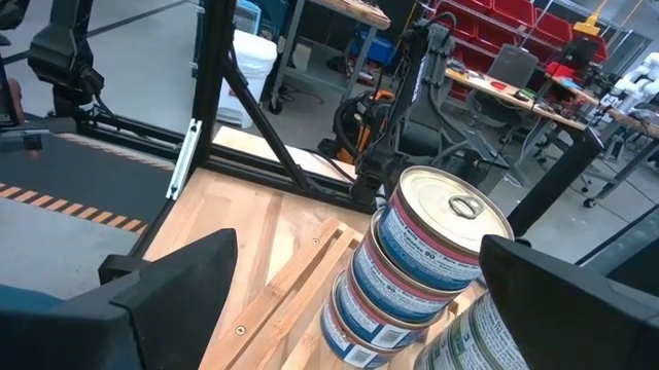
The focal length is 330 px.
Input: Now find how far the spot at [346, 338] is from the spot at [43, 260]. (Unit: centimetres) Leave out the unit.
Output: 147.8
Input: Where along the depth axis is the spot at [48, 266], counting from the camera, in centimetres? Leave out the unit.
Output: 123.2
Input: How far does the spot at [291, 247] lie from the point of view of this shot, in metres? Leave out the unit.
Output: 0.593
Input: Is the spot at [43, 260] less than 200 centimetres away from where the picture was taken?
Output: yes
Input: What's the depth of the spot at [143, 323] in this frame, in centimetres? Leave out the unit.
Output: 6.1
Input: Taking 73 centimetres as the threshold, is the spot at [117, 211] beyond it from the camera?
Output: yes
